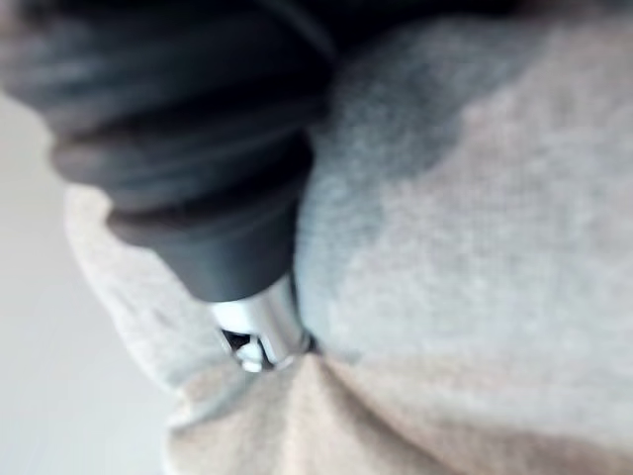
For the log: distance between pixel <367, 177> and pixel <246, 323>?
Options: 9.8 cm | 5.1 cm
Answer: 5.1 cm
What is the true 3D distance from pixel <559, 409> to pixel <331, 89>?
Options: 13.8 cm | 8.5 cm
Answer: 8.5 cm
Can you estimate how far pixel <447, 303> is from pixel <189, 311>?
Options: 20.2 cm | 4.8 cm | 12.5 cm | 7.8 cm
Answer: 7.8 cm
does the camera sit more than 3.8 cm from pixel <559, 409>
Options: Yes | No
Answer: Yes
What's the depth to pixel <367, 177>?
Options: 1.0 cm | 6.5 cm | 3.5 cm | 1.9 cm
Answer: 6.5 cm
